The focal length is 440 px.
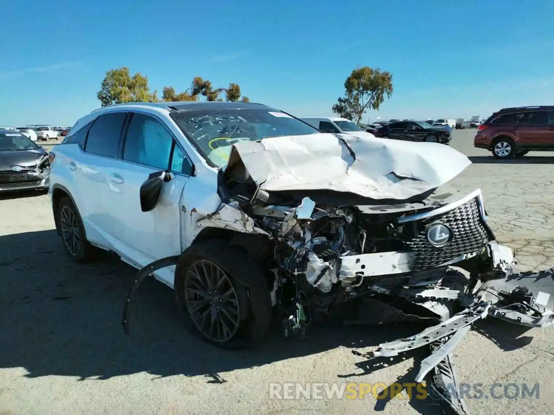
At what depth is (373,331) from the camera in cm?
355

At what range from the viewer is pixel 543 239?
5.73 m

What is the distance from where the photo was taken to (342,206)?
2.87 meters

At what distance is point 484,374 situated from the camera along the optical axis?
2.96m

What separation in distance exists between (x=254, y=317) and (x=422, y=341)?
1.14 metres

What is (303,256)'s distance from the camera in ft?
9.18

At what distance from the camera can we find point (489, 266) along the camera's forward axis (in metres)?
3.45

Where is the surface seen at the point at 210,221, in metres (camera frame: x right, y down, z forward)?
(-0.49, 0.10, 3.24)

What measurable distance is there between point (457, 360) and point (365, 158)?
1602mm

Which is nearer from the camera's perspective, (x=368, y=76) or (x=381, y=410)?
(x=381, y=410)

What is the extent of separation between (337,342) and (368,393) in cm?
64

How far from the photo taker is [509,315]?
3.31m

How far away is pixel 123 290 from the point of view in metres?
4.62

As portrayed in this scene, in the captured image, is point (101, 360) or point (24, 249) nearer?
point (101, 360)

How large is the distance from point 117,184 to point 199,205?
1.34 meters

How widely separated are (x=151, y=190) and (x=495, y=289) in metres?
2.94

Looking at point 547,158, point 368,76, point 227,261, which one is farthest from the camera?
point 368,76

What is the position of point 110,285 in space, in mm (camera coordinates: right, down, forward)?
(-1792, 844, 4746)

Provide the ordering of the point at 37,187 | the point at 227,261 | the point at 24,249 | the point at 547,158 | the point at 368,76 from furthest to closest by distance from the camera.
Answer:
the point at 368,76 > the point at 547,158 > the point at 37,187 > the point at 24,249 > the point at 227,261

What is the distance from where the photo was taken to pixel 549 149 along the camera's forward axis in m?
15.3

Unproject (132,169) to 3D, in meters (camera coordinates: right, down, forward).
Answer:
(-1.34, -0.36, 4.10)

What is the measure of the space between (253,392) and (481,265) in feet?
6.66
